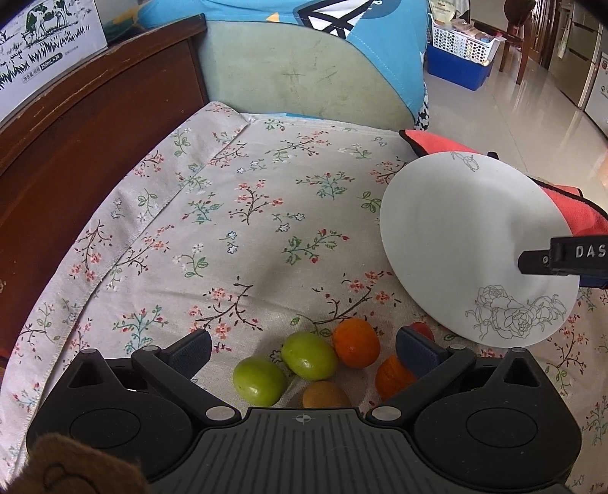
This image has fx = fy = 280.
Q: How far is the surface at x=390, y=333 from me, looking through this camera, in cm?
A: Depth: 18.5 cm.
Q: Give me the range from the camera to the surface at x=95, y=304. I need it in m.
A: The surface at x=95, y=304 sits about 0.218 m away.
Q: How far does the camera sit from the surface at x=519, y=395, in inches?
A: It's about 2.2 in away.
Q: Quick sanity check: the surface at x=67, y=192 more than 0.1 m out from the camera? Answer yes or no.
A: yes
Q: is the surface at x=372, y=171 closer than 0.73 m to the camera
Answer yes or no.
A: yes
